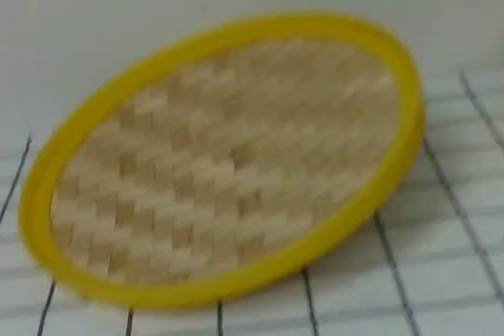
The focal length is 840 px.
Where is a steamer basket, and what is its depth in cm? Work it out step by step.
Position in the image: (221, 165)
Edge pixels: (30, 252), (416, 74)
Size in pixels = √((416 - 30)² + (252 - 74)²) = 425 px
Physical size ≈ 24.4 cm
Distance = focal length × physical size / size in pixels = 840 × 24.4 / 425 = 48.2 cm
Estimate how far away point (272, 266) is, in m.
0.415
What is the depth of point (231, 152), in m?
0.540
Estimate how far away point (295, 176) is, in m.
0.492
